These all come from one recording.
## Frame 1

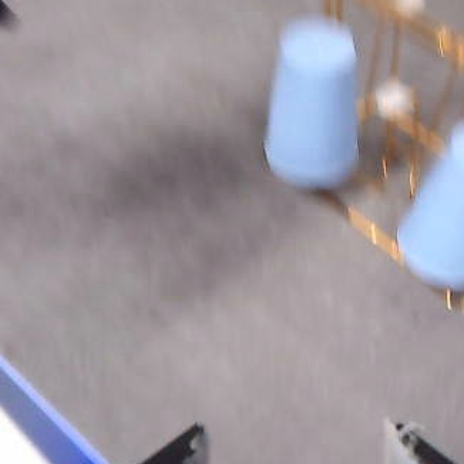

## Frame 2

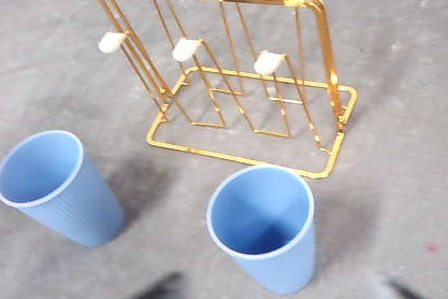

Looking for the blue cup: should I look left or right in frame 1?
right
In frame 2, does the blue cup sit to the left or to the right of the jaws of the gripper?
left
